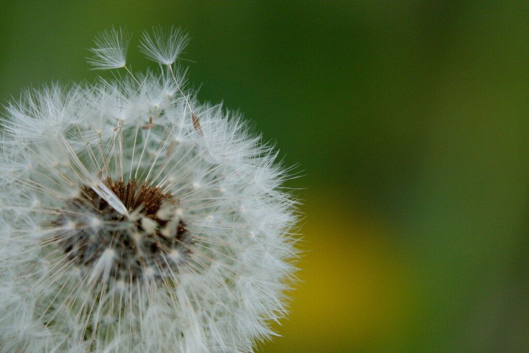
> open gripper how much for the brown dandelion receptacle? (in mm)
17
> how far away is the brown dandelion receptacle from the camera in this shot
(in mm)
95
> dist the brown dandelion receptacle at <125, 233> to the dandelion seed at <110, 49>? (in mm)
28
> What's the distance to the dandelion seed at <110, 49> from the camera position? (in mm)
108
